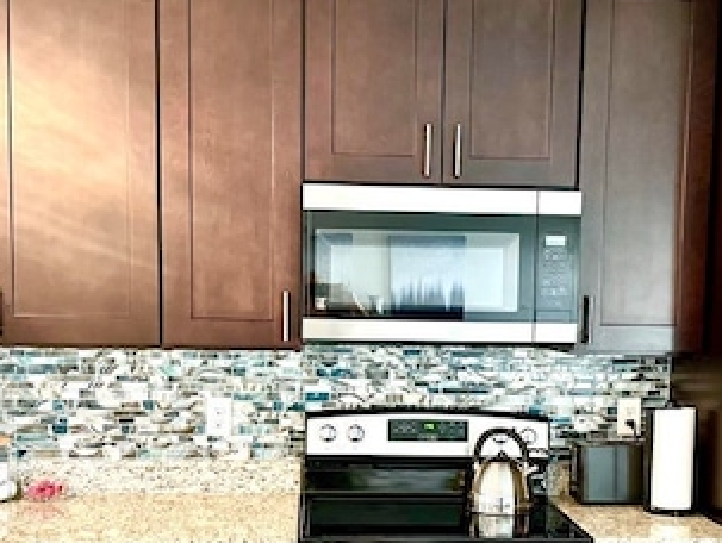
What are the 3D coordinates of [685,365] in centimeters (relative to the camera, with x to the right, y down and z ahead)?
(97, 28, 287)

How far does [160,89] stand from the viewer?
2.66 m

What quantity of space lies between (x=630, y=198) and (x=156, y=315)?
4.38 ft

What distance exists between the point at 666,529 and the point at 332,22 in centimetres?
160

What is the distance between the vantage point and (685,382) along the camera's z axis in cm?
286

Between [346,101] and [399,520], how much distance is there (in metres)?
1.14

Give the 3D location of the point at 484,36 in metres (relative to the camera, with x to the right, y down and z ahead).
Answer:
(0.34, -0.62, 2.71)

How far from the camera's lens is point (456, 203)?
266 cm

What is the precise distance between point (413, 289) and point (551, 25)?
81cm

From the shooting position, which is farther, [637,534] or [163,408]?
[163,408]

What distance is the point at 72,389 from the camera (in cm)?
291

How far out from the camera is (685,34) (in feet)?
8.96

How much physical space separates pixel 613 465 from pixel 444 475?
0.50 m

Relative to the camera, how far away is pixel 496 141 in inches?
107

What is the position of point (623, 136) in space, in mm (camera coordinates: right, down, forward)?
(723, -366, 2726)

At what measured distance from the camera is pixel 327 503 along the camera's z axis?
9.01 feet

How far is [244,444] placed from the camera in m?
2.93

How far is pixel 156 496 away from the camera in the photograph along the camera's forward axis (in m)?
2.81

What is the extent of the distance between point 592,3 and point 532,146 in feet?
1.35
